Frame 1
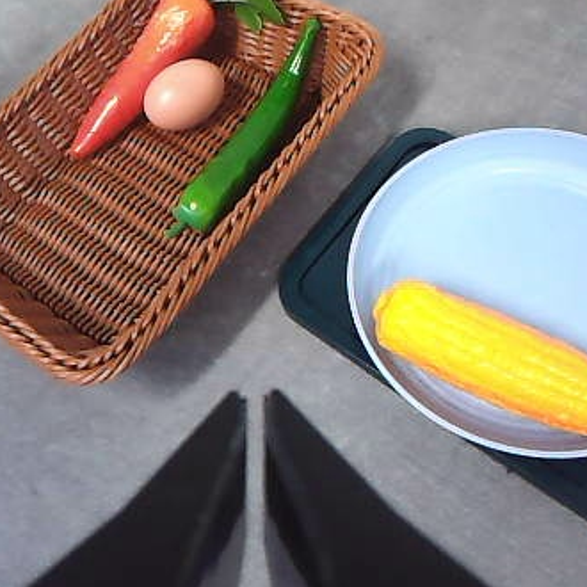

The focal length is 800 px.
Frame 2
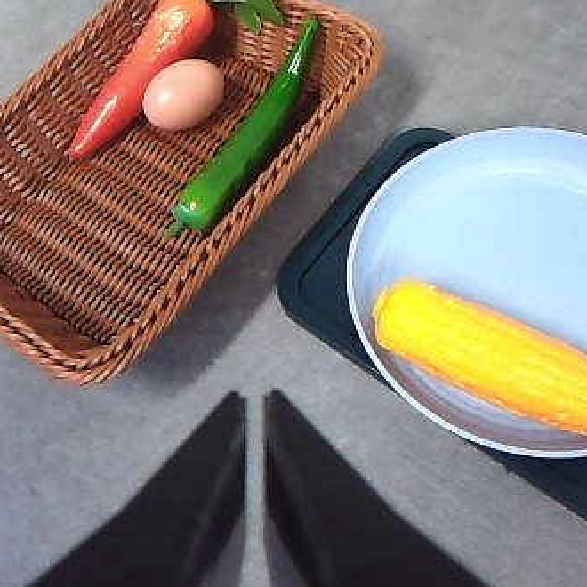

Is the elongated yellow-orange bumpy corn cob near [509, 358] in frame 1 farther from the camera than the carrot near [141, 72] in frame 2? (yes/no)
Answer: no
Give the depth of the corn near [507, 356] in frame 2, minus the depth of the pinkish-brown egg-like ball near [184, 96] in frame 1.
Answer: -12.6 centimeters
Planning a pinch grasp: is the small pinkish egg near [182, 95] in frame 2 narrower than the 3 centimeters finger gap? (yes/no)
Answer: no
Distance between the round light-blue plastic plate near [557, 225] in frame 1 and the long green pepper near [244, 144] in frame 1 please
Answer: ~19.5 centimeters
